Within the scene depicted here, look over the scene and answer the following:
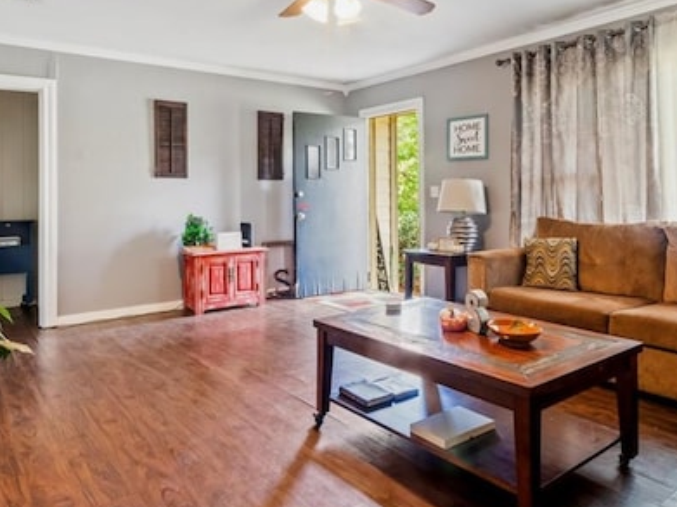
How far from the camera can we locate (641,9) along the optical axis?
352 cm

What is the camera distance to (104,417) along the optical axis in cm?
293

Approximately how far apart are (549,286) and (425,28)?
2.20 meters

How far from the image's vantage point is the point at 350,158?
6286 millimetres

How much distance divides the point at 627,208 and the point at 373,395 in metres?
2.34

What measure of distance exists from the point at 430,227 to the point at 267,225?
5.88ft

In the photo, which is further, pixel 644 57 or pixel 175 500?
pixel 644 57

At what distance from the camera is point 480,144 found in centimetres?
481

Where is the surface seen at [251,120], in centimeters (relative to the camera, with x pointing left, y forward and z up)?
(88, 595, 140)

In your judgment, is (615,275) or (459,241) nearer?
(615,275)

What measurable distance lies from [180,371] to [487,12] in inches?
126

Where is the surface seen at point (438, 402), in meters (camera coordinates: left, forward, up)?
(-0.47, 2.57, -0.68)

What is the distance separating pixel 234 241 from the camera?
552cm

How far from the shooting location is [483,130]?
4.77 metres

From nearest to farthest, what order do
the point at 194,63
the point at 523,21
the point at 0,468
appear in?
1. the point at 0,468
2. the point at 523,21
3. the point at 194,63

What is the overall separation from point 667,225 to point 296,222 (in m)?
3.66

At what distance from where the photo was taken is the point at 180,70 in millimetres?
5519

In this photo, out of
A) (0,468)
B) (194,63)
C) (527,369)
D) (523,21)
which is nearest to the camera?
(527,369)

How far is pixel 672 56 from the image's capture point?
133 inches

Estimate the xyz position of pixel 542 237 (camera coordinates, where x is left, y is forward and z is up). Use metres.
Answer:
(-1.48, 3.91, 0.11)

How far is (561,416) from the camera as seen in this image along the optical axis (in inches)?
95.9

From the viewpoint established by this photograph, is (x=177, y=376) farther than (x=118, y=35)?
No

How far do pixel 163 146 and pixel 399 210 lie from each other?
9.17 ft
